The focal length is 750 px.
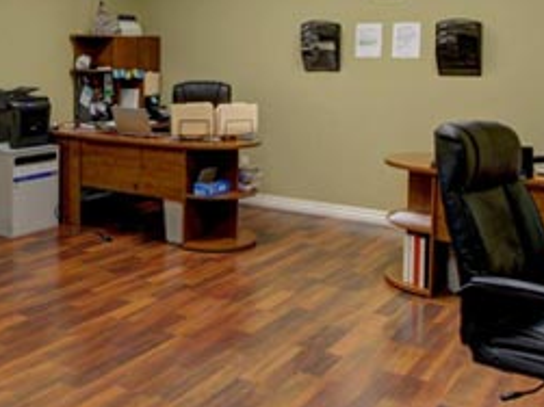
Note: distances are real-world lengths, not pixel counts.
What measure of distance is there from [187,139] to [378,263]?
1.51 metres

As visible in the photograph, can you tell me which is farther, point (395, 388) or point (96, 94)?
point (96, 94)

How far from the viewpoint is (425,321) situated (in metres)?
4.16

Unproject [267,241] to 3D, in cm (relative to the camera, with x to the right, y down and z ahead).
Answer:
(-6, 27, 561)

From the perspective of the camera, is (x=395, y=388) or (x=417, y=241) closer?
(x=395, y=388)

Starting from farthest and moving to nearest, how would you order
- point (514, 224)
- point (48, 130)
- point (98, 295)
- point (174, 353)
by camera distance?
1. point (48, 130)
2. point (98, 295)
3. point (174, 353)
4. point (514, 224)

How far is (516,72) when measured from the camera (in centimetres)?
562

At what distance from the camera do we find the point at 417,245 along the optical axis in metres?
4.56

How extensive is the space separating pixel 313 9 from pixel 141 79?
1567 millimetres

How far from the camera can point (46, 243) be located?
5171mm

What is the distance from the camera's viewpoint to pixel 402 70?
5.98 metres

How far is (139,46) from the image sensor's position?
6.40 metres

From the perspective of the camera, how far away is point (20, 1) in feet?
18.6

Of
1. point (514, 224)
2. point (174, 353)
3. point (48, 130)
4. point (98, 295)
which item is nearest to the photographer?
point (514, 224)

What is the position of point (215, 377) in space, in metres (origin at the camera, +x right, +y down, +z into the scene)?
(-0.26, 0.74, 3.30)

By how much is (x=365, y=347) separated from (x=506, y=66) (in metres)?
2.81

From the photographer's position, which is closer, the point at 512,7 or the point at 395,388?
the point at 395,388

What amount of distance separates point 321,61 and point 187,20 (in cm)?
144

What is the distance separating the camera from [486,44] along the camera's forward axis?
568cm

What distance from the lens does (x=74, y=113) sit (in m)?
6.38

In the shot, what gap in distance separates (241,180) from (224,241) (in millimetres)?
455

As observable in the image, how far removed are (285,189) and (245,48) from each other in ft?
4.25

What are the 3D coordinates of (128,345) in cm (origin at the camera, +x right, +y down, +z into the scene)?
(-68, 67, 355)
